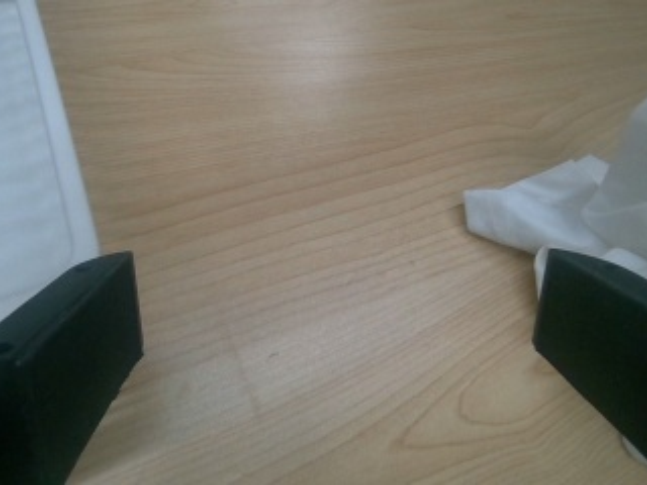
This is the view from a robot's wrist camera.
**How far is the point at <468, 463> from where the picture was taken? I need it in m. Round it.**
Approximately 0.17 m

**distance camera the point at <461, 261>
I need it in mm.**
Approximately 218 mm

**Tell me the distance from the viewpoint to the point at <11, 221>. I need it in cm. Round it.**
Approximately 18 cm

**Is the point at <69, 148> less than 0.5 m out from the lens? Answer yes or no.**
Yes

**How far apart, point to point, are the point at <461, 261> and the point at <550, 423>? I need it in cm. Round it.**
Approximately 8 cm

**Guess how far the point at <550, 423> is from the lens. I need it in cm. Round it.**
Approximately 19 cm

